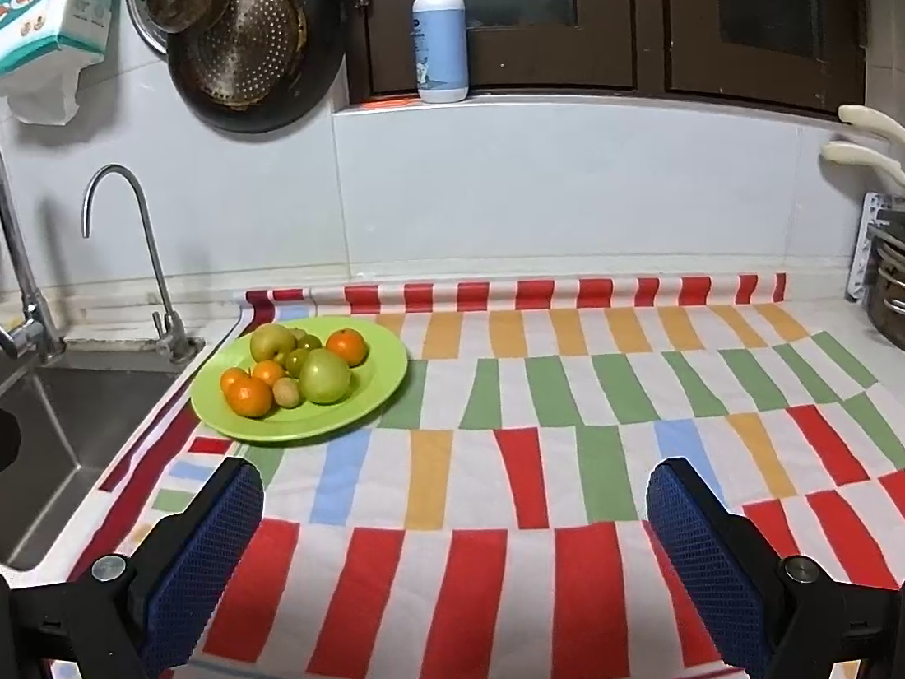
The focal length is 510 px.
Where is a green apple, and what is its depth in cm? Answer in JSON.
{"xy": [325, 377], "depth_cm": 43.5}
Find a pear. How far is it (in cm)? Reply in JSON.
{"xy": [274, 342], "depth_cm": 49.0}
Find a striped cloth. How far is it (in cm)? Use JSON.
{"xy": [529, 530], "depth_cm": 31.7}
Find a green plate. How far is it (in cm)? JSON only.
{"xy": [382, 383], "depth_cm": 46.2}
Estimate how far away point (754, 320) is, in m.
0.556
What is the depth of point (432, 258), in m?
0.621
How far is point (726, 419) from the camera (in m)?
0.401
